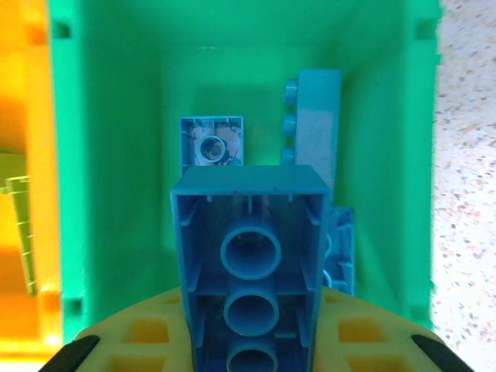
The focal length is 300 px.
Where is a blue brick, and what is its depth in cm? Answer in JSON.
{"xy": [250, 224], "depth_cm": 6.3}
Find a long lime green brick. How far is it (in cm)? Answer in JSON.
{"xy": [18, 185], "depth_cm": 15.8}
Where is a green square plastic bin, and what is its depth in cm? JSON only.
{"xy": [140, 65], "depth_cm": 13.8}
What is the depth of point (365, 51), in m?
0.121
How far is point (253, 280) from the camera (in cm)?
6.8
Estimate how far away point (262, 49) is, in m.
0.164
